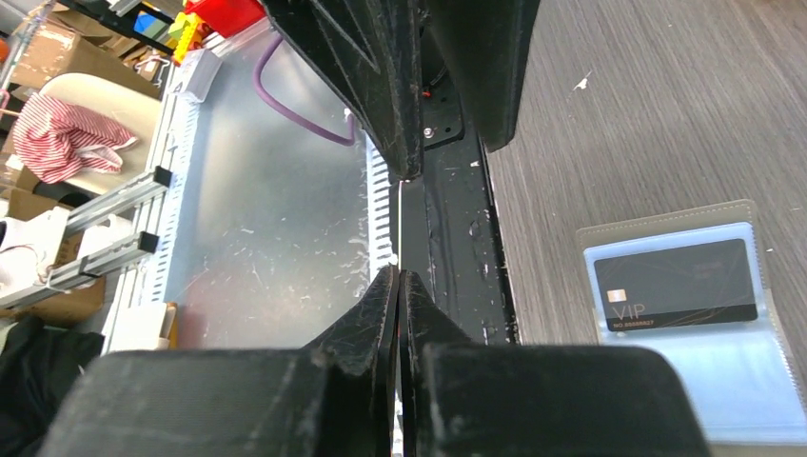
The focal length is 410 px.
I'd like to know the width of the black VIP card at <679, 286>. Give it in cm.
5.2cm
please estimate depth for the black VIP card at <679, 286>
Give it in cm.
26.5cm
